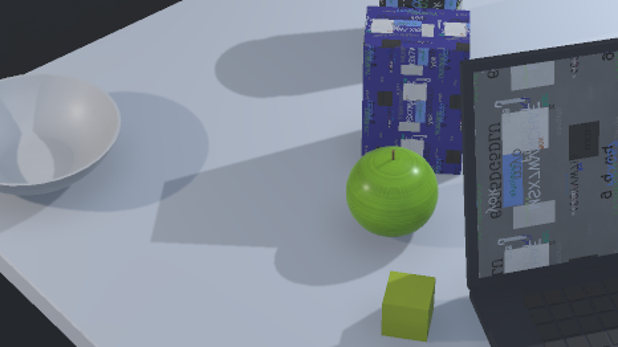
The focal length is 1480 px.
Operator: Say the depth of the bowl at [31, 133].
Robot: ~4.8 ft.
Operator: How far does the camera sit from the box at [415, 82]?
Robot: ~4.4 ft.
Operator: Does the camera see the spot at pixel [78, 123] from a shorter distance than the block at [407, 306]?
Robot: No.
